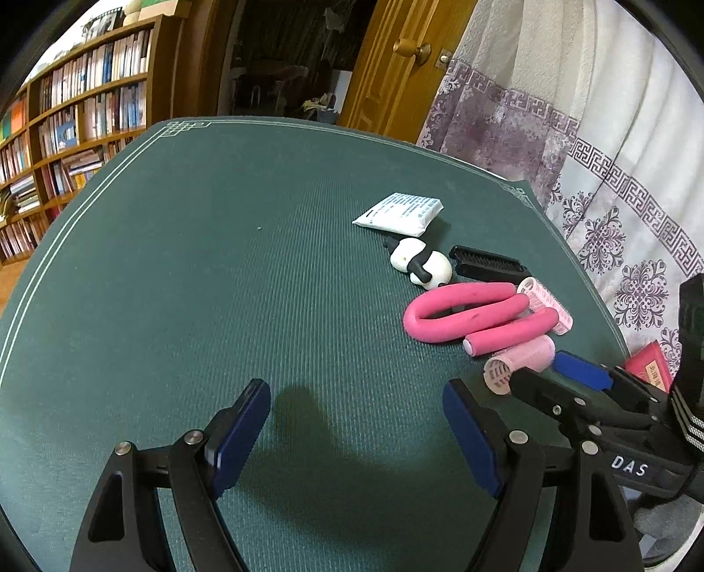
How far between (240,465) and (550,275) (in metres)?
0.394

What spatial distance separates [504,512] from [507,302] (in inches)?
6.39

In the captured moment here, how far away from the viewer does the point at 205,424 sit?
10.7 cm

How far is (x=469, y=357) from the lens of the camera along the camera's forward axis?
17.6cm

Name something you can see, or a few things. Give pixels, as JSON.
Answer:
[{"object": "patterned curtain", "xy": [616, 185]}, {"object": "wooden door", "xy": [396, 57]}]

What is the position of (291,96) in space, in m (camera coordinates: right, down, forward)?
(-0.759, -2.490, 2.385)

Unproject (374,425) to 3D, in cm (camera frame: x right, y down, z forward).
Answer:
(1.0, 6.1, 13.2)

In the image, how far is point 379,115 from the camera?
700mm

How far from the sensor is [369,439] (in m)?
0.126

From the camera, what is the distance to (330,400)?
13.4 cm

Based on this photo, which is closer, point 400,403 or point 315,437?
point 315,437

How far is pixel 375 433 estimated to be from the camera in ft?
0.424

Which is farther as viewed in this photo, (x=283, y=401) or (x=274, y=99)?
(x=274, y=99)

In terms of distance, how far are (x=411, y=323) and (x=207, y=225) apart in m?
0.170

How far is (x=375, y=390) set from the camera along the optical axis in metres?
0.144

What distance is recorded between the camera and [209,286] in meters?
0.154

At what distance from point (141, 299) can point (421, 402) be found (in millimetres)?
185

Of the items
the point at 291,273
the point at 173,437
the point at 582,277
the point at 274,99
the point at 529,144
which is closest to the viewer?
the point at 173,437
